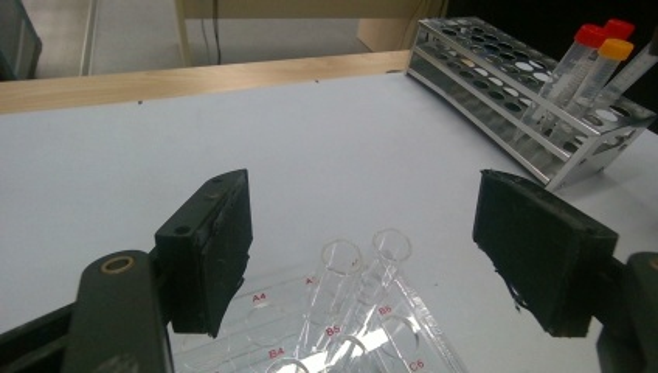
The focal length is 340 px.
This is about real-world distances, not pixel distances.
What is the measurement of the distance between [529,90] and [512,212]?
0.293m

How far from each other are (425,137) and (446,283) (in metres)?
0.177

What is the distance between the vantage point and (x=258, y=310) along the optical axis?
210mm

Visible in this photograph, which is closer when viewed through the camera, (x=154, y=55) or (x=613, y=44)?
(x=613, y=44)

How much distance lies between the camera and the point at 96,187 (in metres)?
0.260

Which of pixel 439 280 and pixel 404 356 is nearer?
pixel 404 356

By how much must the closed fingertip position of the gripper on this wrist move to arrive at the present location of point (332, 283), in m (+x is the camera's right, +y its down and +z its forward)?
(-0.007, 0.064, 0.119)

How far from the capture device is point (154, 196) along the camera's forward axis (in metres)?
0.261

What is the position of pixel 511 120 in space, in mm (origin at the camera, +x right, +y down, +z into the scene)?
(187, -68, 343)

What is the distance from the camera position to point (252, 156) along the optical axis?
0.309 m

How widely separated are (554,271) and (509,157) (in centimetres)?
32.7

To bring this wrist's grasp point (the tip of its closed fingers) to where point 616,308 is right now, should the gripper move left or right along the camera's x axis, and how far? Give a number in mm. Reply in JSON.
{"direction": "right", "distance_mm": 45}

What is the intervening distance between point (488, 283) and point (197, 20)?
5.255 feet

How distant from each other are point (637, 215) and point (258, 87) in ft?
1.349

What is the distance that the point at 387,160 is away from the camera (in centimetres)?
33.0

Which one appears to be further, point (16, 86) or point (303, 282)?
point (16, 86)

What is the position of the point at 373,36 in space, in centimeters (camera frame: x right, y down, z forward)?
(29.2, -98.5, 220.9)

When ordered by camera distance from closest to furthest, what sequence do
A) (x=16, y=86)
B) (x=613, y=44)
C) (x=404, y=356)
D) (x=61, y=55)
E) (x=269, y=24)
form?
(x=404, y=356)
(x=613, y=44)
(x=16, y=86)
(x=61, y=55)
(x=269, y=24)

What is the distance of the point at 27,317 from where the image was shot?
189 millimetres

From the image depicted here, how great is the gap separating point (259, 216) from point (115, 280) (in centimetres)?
20.2

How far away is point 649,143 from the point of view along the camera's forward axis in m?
0.425

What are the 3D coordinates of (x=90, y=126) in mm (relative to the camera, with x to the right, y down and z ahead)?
(-219, -55, 307)

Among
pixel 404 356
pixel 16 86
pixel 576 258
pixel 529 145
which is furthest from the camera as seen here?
pixel 16 86

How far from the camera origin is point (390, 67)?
1.697ft

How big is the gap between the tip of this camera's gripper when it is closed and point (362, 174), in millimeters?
201

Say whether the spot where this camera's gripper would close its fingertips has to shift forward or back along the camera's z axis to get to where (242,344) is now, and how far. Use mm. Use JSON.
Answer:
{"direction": "forward", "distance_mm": 81}

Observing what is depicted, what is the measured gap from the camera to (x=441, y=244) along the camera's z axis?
266 mm
